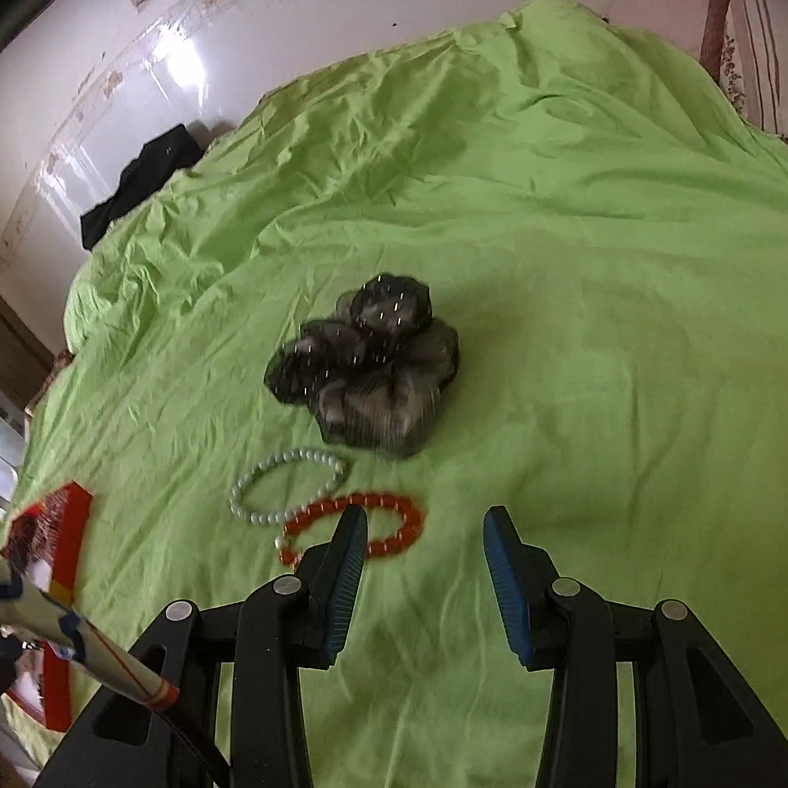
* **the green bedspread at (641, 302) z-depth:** 16.7cm
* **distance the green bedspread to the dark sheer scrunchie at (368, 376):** 14.7cm
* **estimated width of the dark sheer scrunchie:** 7.9cm
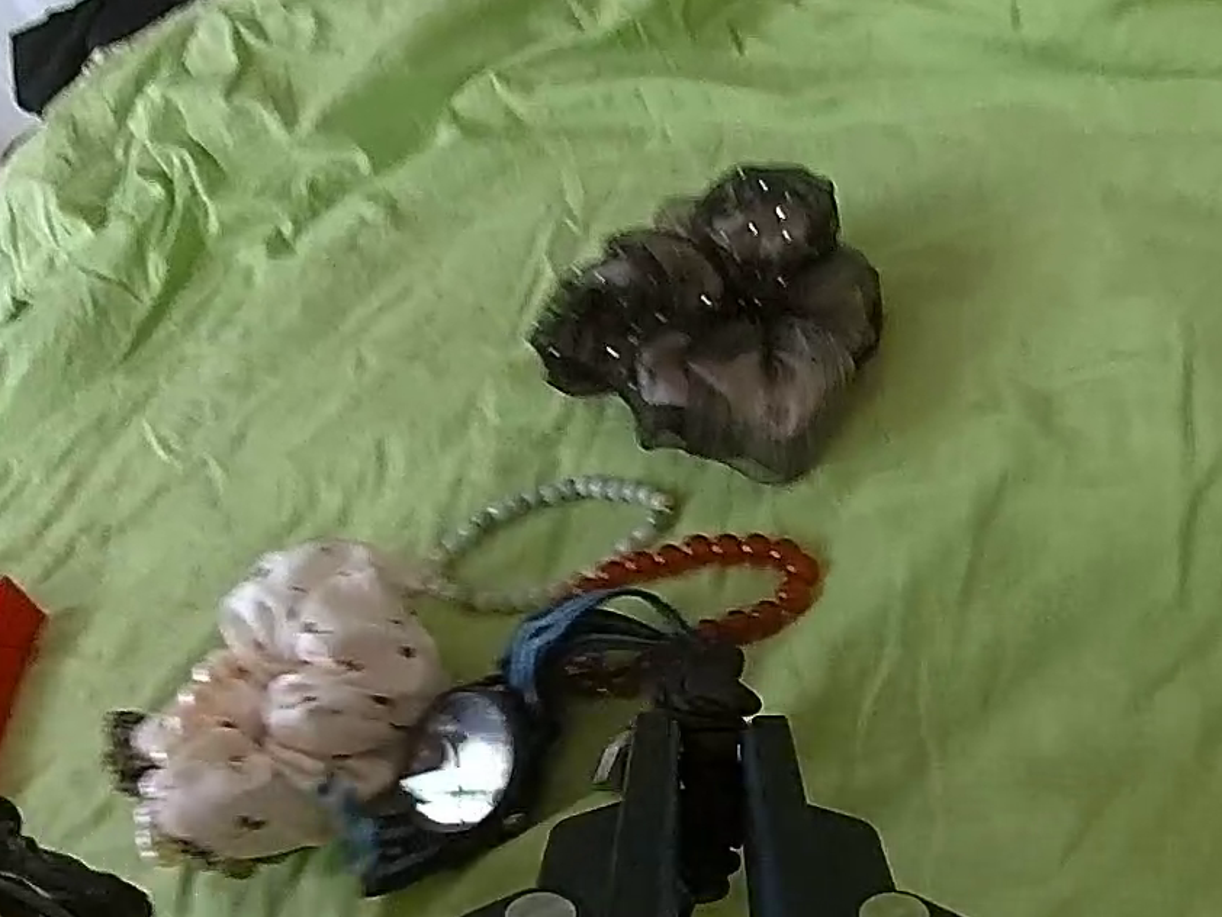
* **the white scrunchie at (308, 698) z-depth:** 20.1cm
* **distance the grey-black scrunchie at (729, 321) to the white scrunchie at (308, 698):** 14.4cm
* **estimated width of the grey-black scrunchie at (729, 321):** 7.7cm
